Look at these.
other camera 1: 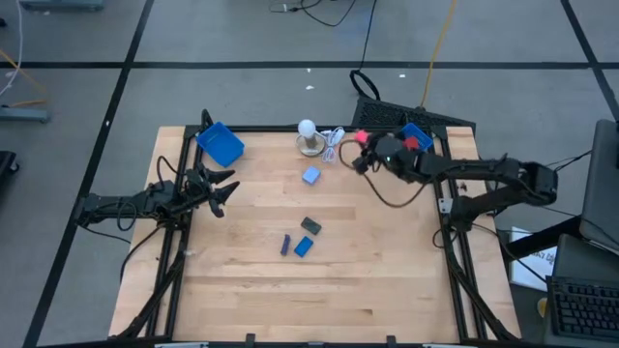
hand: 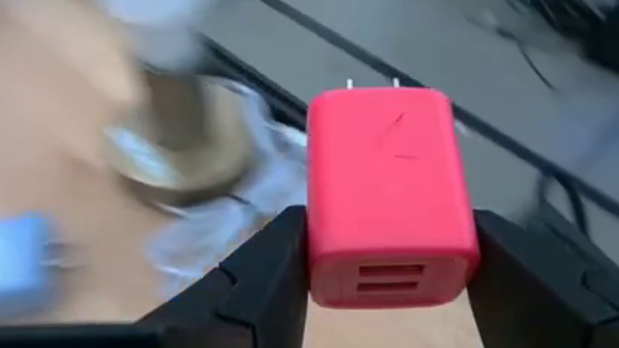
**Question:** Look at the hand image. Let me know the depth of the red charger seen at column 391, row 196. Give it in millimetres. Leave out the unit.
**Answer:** 87

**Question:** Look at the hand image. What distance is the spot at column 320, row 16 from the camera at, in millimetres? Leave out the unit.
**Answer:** 1872

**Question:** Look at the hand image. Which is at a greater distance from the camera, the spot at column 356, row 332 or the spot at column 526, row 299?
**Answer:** spot at column 356, row 332

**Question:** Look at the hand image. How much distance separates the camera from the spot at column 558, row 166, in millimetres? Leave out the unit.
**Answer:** 1494

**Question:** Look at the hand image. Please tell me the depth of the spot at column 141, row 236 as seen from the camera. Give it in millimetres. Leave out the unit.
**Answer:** 288

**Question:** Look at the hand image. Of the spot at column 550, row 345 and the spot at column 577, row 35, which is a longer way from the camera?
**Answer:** spot at column 577, row 35

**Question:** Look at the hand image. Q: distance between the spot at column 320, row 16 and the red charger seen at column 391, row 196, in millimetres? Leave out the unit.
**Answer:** 1891

